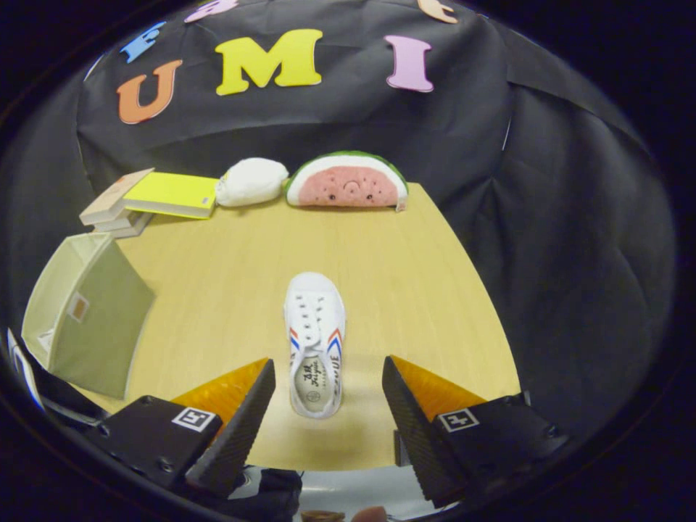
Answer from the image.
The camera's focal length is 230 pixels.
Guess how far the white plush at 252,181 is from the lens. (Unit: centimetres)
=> About 48.5 centimetres.
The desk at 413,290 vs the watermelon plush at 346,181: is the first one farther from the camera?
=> No.
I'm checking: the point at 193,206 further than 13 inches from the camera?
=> Yes.
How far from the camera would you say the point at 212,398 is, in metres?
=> About 0.078 metres.
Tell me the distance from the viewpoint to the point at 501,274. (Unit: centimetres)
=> About 80.7 centimetres.
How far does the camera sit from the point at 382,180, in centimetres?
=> About 49.1 centimetres.
